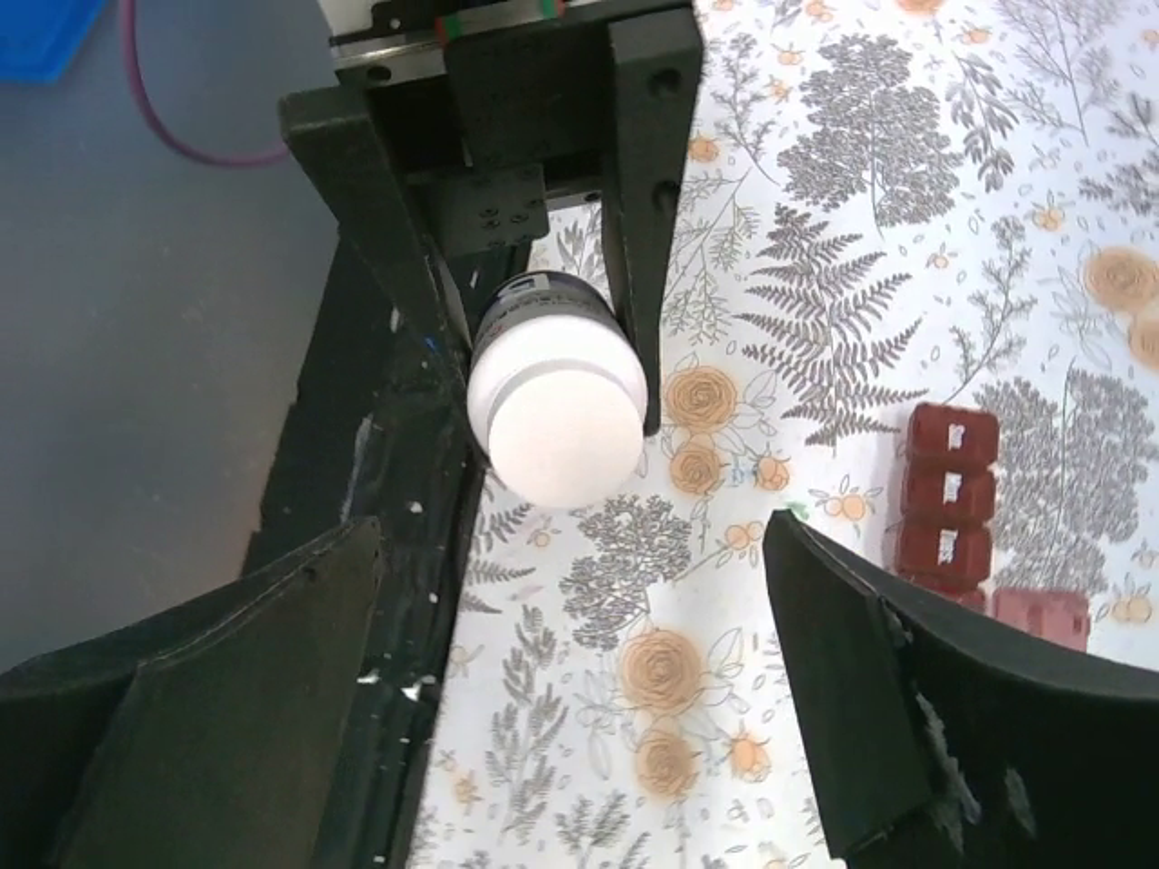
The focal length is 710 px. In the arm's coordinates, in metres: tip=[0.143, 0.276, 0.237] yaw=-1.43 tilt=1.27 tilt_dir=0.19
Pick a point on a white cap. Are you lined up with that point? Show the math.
White cap: pixel (565, 439)
Going straight down, the gripper lands at: (637, 650)
Offset right in the picture ≈ -0.004 m
Offset up in the picture ≈ 0.029 m
Picture right, in the arm's axes = (cos(yaw), sin(yaw)) = (cos(-1.43), sin(-1.43)) = (0.140, -0.990)
Picture up, in the arm's axes = (-sin(yaw), cos(yaw)) = (0.990, 0.140)
Move = offset right × picture right + offset up × picture up = -0.004 × (0.140, -0.990) + 0.029 × (0.990, 0.140) = (0.028, 0.008) m
Target = tip + move = (0.143, 0.276) + (0.028, 0.008) = (0.171, 0.284) m
Length of the move = √(0.028² + 0.008²) = 0.029 m
Lined up (within 0.02 m)? 0.029 ≥ 0.02, so no
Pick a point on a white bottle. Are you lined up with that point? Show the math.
White bottle: pixel (556, 390)
Going straight down, the gripper lands at: (637, 650)
Offset right in the picture ≈ -0.006 m
Offset up in the picture ≈ 0.038 m
Picture right, in the arm's axes = (cos(yaw), sin(yaw)) = (cos(-1.43), sin(-1.43)) = (0.140, -0.990)
Picture up, in the arm's axes = (-sin(yaw), cos(yaw)) = (0.990, 0.140)
Move = offset right × picture right + offset up × picture up = -0.006 × (0.140, -0.990) + 0.038 × (0.990, 0.140) = (0.037, 0.011) m
Target = tip + move = (0.143, 0.276) + (0.037, 0.011) = (0.180, 0.287) m
Length of the move = √(0.037² + 0.011²) = 0.039 m
Lined up (within 0.02 m)? 0.039 ≥ 0.02, so no
